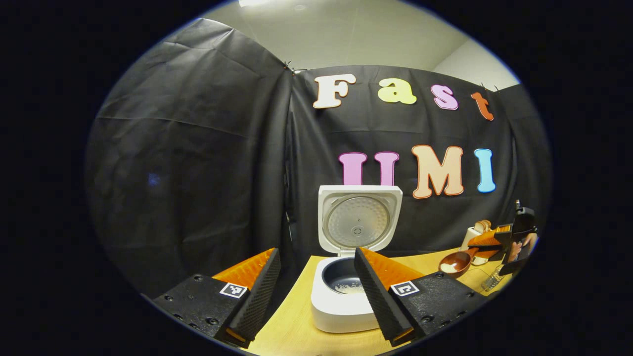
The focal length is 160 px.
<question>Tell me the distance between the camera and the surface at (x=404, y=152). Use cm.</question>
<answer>69.6 centimeters</answer>
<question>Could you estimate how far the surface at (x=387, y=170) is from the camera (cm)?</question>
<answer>73.8 centimeters</answer>
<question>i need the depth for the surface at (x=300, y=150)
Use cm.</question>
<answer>83.8 centimeters</answer>
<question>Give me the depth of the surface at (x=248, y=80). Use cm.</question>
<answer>51.8 centimeters</answer>
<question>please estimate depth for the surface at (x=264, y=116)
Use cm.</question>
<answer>68.8 centimeters</answer>
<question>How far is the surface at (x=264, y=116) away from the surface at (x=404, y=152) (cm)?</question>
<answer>72.7 centimeters</answer>
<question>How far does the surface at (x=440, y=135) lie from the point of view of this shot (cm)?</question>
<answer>60.9 centimeters</answer>
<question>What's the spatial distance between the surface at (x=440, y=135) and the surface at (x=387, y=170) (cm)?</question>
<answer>38.9 centimeters</answer>
